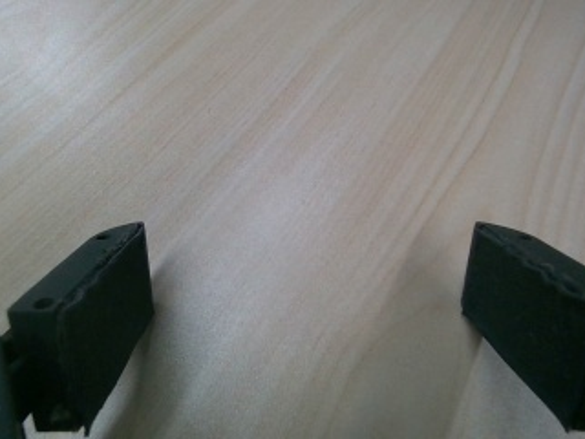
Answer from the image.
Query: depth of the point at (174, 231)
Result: 0.115 m.
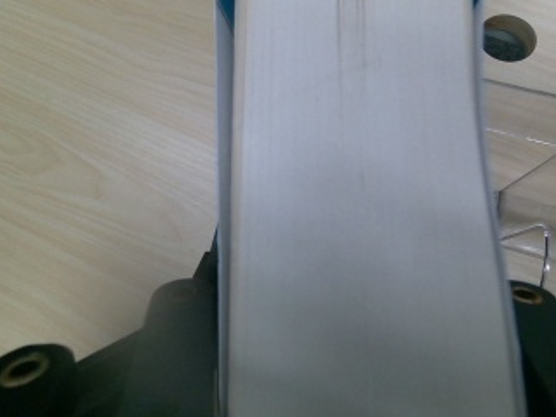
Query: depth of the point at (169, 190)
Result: 0.315 m.
